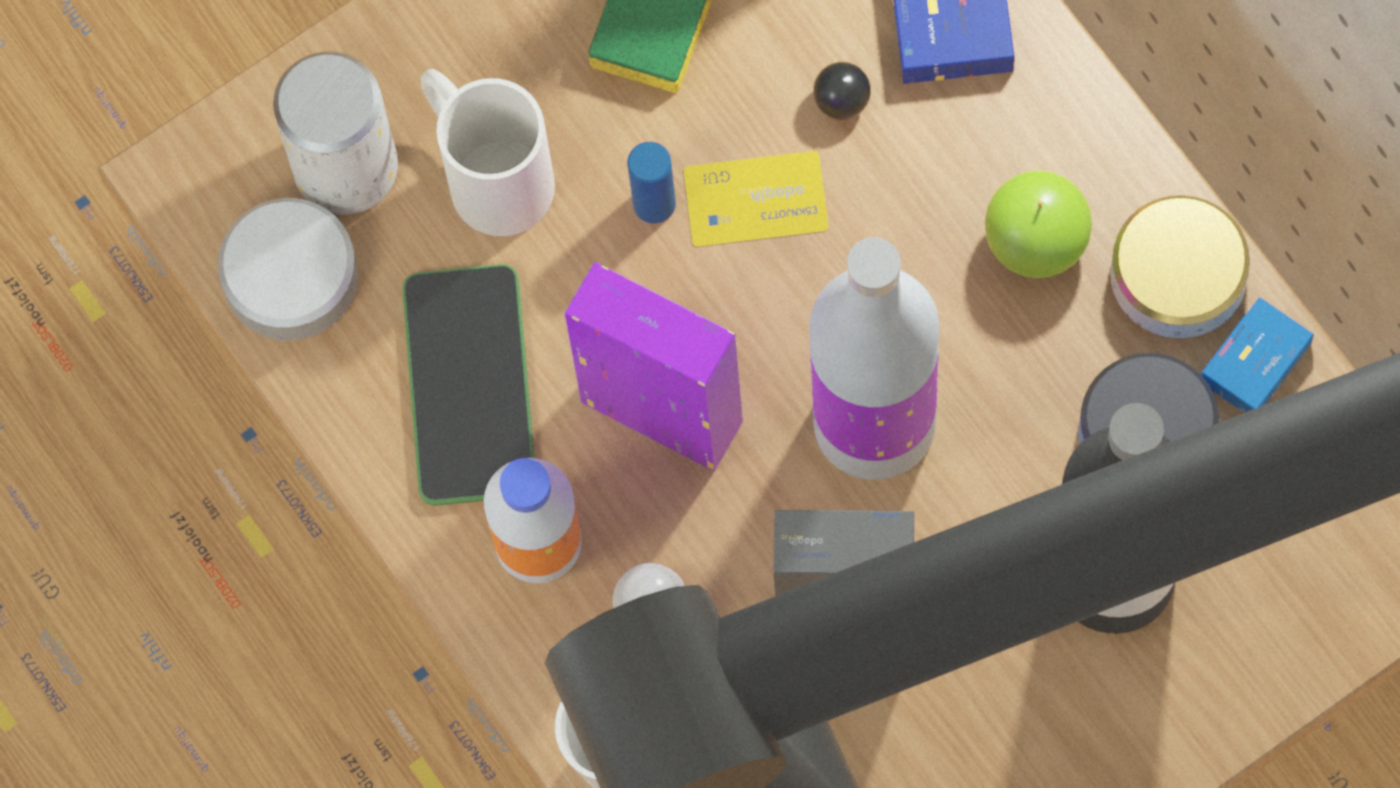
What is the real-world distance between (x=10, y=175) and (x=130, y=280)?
13.1 centimetres

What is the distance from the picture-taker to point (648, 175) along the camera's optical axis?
316.5 cm

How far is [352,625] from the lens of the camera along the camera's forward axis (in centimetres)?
390.6

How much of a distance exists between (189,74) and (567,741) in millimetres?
1121

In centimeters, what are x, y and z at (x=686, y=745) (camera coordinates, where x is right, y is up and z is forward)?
(-0.7, -17.4, 254.9)

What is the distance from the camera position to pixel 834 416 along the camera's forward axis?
10.128 ft

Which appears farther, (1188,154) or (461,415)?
(1188,154)

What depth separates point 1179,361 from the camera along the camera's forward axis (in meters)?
3.17

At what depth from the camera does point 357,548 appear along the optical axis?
392.4cm

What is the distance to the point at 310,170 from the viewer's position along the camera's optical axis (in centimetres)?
317.3

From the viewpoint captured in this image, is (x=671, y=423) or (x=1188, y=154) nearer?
(x=671, y=423)

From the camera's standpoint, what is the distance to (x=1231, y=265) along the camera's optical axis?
318.0 centimetres

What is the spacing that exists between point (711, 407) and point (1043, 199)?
260 mm

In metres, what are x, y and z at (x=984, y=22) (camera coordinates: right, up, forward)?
(0.179, 0.234, 3.242)

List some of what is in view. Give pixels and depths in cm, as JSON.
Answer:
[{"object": "ball", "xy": [842, 90], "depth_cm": 322.3}, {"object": "phone", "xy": [466, 379], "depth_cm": 320.3}]

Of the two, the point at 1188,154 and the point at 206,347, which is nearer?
the point at 1188,154

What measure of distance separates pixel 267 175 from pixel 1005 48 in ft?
1.55

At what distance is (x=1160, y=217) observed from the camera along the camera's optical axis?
10.469 feet
